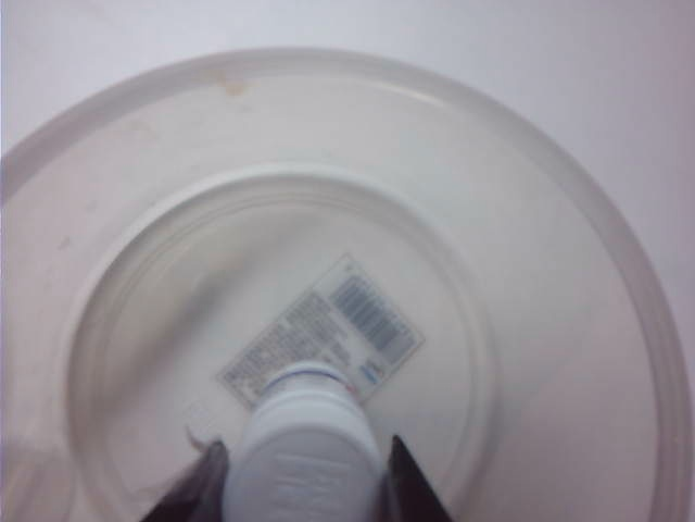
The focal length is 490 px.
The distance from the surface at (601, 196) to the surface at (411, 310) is 9 cm.
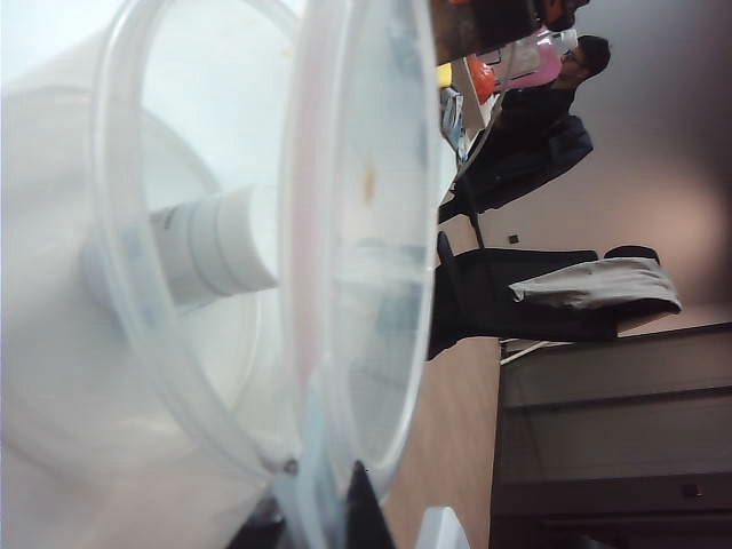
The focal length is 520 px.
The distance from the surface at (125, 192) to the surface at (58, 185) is 2 cm.
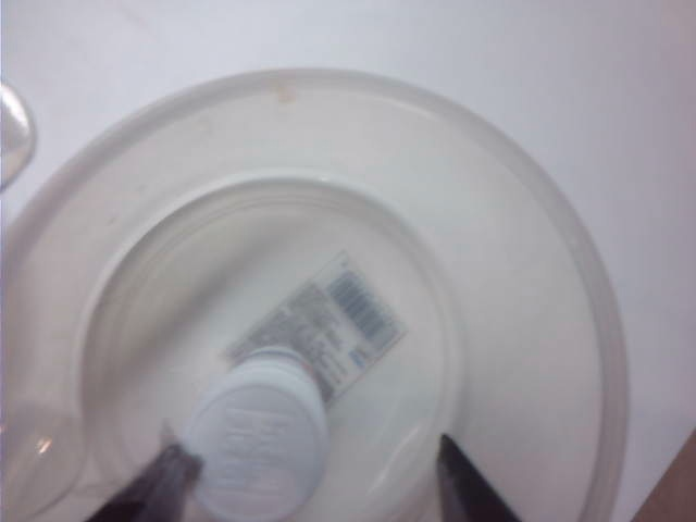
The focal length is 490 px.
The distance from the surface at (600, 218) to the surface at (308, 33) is 15 cm.
